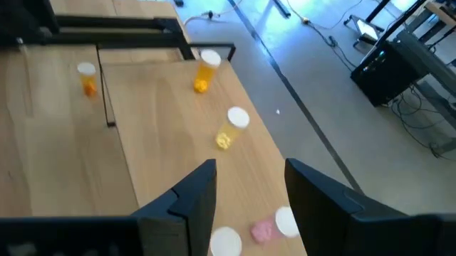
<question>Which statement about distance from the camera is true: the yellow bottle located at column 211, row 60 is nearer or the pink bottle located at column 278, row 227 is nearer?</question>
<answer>the pink bottle is nearer</answer>
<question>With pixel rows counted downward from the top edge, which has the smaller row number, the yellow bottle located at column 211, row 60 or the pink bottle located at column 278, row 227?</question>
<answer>the yellow bottle</answer>
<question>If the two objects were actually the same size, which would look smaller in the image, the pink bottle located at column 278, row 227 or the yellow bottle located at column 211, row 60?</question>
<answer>the yellow bottle</answer>
